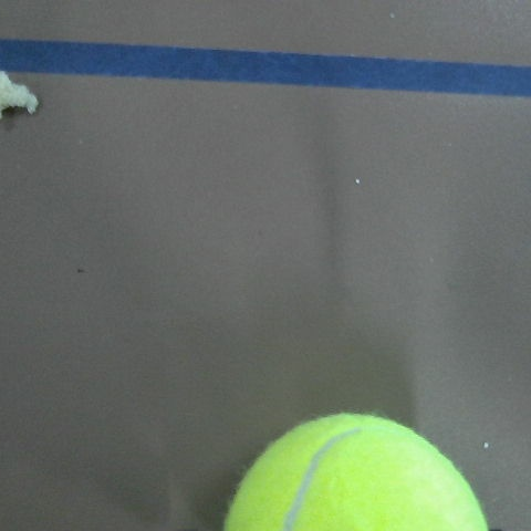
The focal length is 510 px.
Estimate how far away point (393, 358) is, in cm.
16.5
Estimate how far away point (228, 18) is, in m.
0.158
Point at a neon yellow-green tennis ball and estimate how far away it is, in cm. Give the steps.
Pixel: (343, 472)
Edge pixels: (248, 472), (458, 472)
Size in the image = 458 − 248 = 210 px
Real size ≈ 5.4 cm
Depth = focal length × real size / size in the image = 510 × 5.4 / 210 = 13.1 cm
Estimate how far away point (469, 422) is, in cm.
16.8
